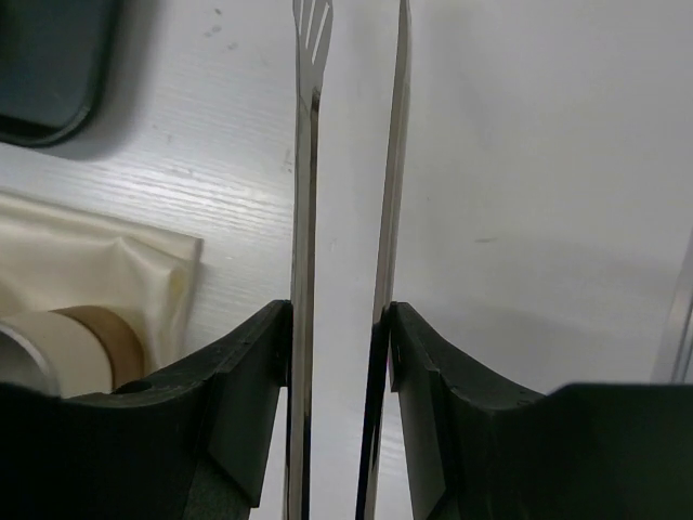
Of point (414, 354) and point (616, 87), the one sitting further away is point (616, 87).
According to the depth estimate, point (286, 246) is 24.5 cm from the camera.
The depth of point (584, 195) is 23.6 cm.
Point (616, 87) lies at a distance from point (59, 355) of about 30.6 cm.
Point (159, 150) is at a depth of 24.6 cm.
